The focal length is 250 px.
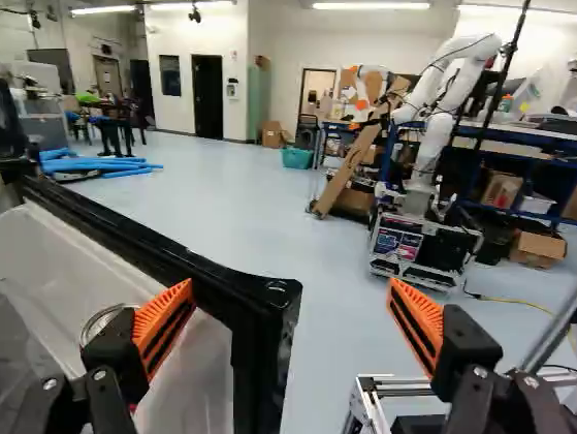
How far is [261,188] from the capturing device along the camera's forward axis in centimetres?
320.8

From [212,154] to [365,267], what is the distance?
4.191m

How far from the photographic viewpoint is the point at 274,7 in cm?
602.9

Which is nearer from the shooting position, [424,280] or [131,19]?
[424,280]

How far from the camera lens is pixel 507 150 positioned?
74.39 inches

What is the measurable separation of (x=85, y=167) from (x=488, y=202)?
13.297ft

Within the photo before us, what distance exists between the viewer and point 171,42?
631.8 cm

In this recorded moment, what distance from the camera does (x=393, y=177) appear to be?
7.351 ft

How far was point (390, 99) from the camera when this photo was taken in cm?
148.5

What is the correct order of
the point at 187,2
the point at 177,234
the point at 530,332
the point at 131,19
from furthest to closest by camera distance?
the point at 131,19
the point at 187,2
the point at 177,234
the point at 530,332

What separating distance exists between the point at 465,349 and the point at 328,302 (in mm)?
1311

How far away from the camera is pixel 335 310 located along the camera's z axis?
1.285 metres

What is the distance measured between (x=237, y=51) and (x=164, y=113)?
268.7cm

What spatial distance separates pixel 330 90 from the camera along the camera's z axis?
20.606ft

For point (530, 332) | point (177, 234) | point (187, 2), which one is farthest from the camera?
point (187, 2)

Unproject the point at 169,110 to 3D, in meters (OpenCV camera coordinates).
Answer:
(-3.285, -2.945, 6.962)

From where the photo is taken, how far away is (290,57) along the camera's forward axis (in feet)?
20.734

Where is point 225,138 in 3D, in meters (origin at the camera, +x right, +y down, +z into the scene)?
(-1.734, -2.133, 6.908)

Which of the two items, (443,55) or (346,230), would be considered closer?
(443,55)

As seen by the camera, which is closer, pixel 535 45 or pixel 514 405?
pixel 514 405

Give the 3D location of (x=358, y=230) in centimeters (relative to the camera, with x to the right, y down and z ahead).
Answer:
(65.1, 13.3, 228.4)

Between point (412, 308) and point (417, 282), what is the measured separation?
1.591 meters

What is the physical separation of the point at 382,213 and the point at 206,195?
1.950 m
